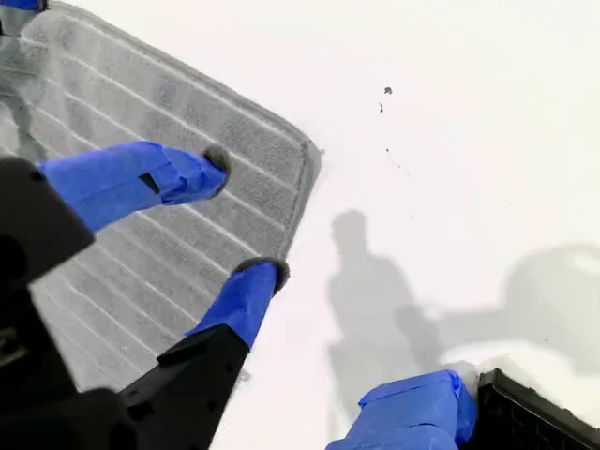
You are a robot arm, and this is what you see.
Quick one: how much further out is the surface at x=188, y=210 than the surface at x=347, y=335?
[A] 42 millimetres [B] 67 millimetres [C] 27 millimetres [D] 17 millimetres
A
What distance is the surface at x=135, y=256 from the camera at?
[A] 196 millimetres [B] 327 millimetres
B
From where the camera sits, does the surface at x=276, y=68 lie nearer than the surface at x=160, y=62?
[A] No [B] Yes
B
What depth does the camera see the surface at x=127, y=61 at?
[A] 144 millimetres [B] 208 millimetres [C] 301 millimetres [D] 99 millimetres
C
